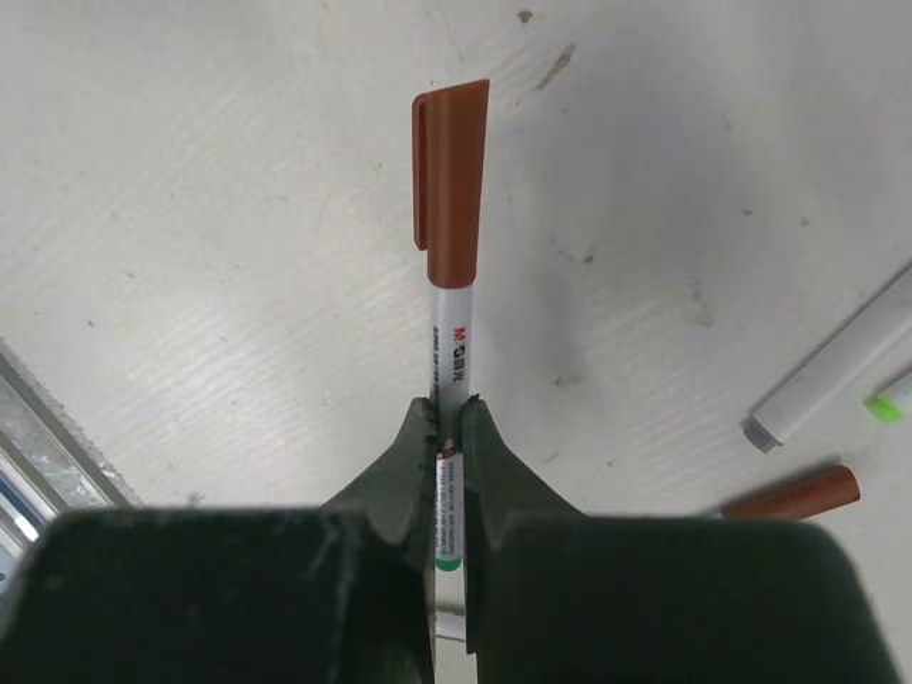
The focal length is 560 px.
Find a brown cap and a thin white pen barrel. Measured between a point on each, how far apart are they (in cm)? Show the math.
Brown cap: at (451, 114), depth ≈ 10.2 cm
Thin white pen barrel: at (451, 305), depth ≈ 12.3 cm
Gap in the image plane ≈ 3.4 cm
Depth gap = 12.3 − 10.2 = 2.1 cm
Straight-line distance = √(gap in the image plane² + depth gap²) = √(3.4² + 2.1²) = 4.0 cm
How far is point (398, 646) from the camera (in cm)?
5.8
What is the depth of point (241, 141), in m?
0.181
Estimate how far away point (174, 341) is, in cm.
21.0
